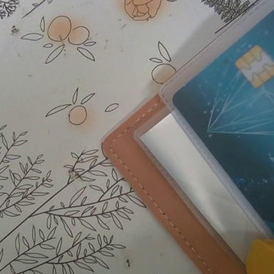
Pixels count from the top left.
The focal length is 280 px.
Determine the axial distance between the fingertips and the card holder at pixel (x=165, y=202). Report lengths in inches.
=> Roughly 0.7 inches ahead of the tips.
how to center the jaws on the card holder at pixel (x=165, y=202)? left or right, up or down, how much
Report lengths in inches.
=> Just 0.8 inches to the right and 0.4 inches up.
